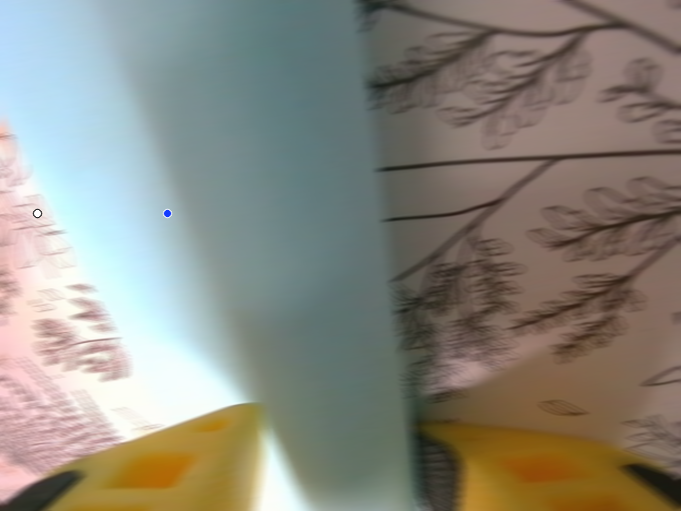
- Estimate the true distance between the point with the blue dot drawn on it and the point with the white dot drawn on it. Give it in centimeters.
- 4.6 centimeters
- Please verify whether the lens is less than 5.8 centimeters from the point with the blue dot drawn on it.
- no
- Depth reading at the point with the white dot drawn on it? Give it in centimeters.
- 10.2 centimeters
